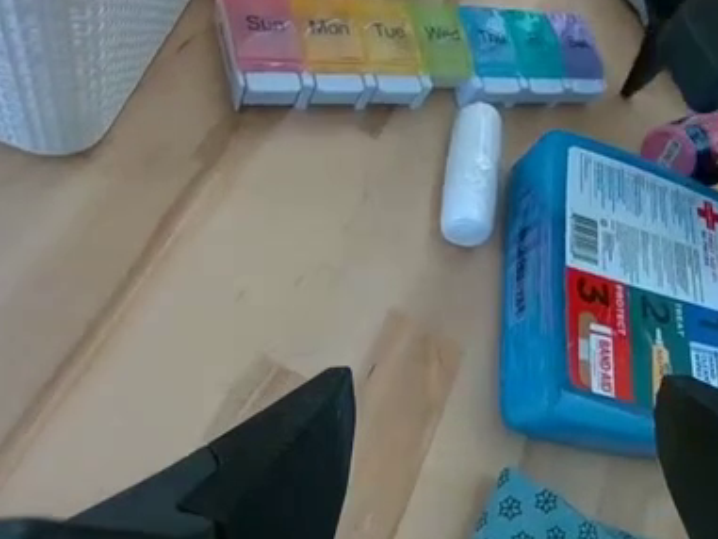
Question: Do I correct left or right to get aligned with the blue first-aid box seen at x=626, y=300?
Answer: right

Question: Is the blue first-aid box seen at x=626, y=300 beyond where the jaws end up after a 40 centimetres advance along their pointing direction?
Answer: no

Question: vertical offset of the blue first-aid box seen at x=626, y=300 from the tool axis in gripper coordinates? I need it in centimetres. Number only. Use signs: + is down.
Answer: 5.0

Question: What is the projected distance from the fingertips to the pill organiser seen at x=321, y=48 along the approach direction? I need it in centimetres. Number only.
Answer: 21.7

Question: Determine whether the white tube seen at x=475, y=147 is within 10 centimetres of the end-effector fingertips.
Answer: no

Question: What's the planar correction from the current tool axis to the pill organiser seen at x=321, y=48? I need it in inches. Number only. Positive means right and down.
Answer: [-2.9, -2.5]

